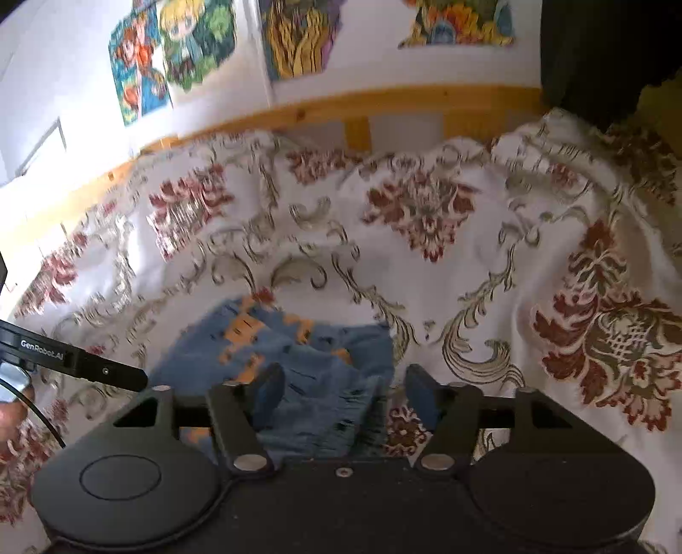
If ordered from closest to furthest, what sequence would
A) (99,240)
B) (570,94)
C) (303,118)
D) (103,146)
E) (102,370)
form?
1. (102,370)
2. (570,94)
3. (99,240)
4. (303,118)
5. (103,146)

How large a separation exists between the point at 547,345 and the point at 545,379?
3.0 centimetres

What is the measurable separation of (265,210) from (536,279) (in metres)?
0.352

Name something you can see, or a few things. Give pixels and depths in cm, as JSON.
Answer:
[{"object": "wooden-framed bed", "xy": [384, 107], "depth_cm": 52.2}]

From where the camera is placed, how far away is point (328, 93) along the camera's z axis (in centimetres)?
57.2

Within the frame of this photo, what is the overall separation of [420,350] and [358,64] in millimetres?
576

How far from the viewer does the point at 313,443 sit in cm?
15.9

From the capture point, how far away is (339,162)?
1.701ft

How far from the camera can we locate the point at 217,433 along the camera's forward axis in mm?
64

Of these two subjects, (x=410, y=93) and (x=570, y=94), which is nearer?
(x=570, y=94)

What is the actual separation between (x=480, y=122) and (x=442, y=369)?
1.575 feet

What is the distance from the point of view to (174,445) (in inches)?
2.18

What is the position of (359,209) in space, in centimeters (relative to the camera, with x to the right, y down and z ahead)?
(1.8, -10.3, 37.9)

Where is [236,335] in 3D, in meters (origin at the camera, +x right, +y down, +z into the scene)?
(-0.099, 0.038, 0.276)

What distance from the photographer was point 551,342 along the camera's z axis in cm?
20.4

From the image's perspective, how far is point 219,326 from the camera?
0.289 meters

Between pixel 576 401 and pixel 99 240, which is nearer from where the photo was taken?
pixel 576 401

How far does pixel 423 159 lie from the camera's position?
490mm
